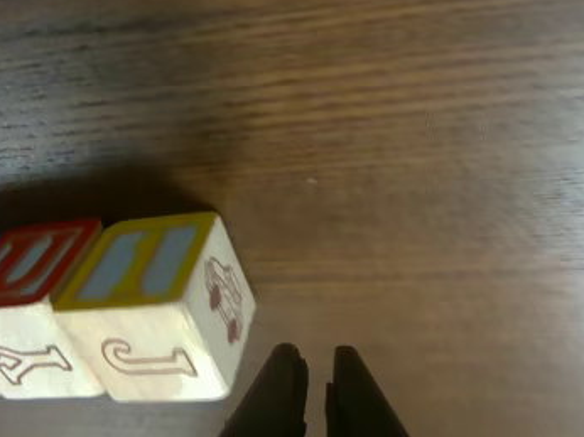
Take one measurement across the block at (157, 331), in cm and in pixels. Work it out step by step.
Physical size ≈ 4.1 cm
Opposite edges: (144, 219), (165, 400)
Size in the image = √((165 - 144)² + (400 - 219)²) = 182 px
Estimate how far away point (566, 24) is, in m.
0.097
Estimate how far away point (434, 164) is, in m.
0.116
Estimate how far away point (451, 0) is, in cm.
9.8
